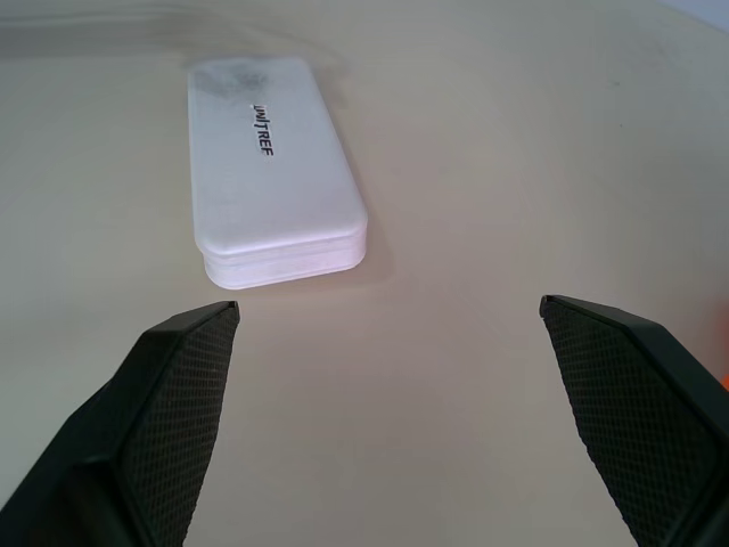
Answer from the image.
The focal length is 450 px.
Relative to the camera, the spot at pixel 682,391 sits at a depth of 6 cm.
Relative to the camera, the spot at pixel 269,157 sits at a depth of 21 cm.
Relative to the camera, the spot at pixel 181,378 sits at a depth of 7 cm.
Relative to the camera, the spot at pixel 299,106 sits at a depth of 24 cm.
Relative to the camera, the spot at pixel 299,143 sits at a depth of 22 cm.
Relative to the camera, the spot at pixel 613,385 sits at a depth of 7 cm.
